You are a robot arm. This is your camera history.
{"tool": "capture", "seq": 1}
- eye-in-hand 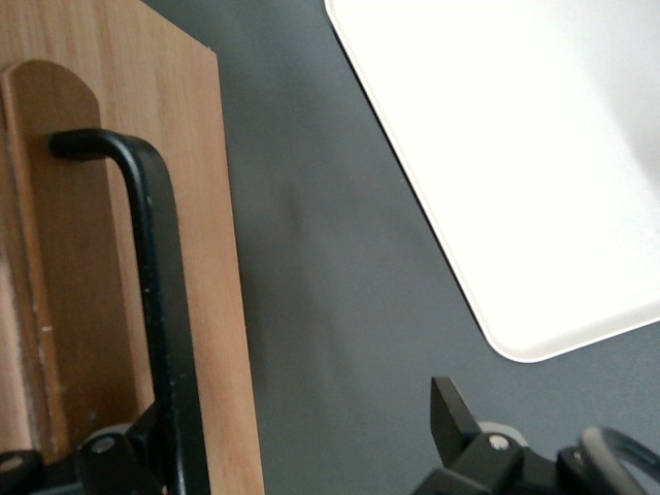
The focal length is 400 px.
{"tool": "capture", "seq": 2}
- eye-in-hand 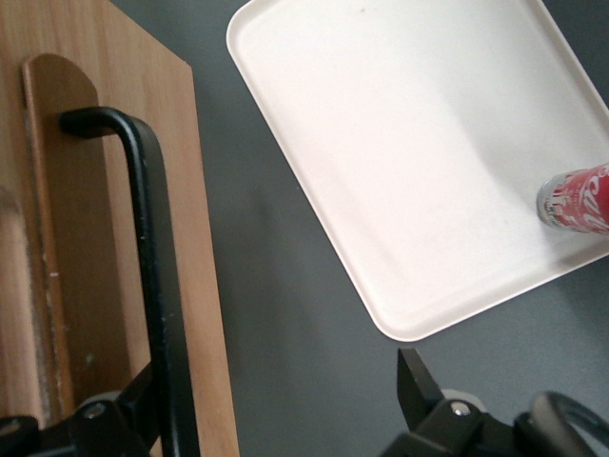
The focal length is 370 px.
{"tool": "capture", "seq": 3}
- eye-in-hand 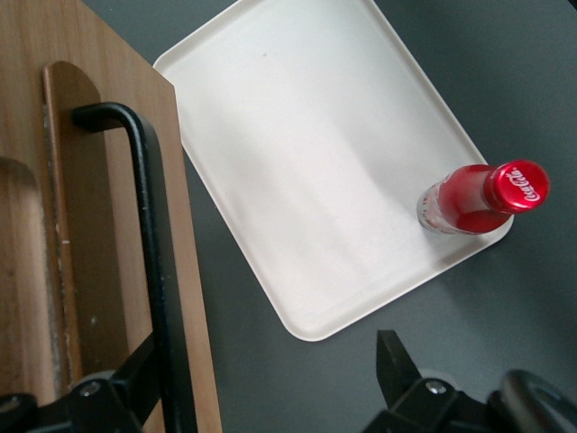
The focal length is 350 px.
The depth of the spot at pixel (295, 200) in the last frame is 39.5 centimetres.
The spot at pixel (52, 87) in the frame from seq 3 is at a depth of 13.3 centimetres.
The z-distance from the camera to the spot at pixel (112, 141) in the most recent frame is 16.4 centimetres.
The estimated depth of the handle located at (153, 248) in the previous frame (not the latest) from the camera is 11.6 centimetres.
